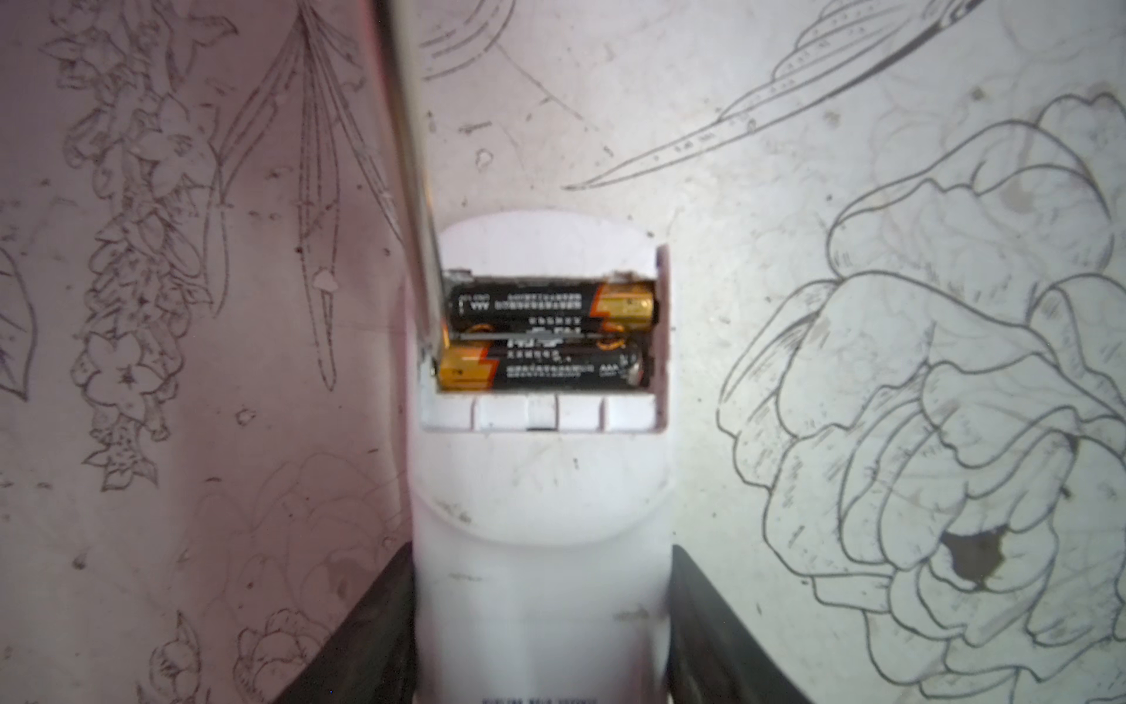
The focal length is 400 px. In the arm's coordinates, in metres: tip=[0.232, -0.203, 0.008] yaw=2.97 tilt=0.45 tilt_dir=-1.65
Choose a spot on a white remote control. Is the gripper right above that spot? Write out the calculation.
White remote control: pixel (543, 579)
Going straight down, the gripper lands at: (537, 572)
Error right in the picture ≈ 0.002 m
Error up in the picture ≈ 0.008 m
Picture right, in the arm's axes = (cos(yaw), sin(yaw)) = (cos(2.97), sin(2.97)) = (-0.985, 0.171)
Picture up, in the arm's axes = (-sin(yaw), cos(yaw)) = (-0.171, -0.985)
Move = error right · picture right + error up · picture up = 0.002 · (-0.985, 0.171) + 0.008 · (-0.171, -0.985) = (-0.003, -0.008) m
Target = tip + move = (0.232, -0.203) + (-0.003, -0.008) = (0.229, -0.211) m
Distance to move = √((-0.003)² + (-0.008)²) = 0.009 m
Lined up (within 0.02 m)? 0.009 < 0.02, so yes
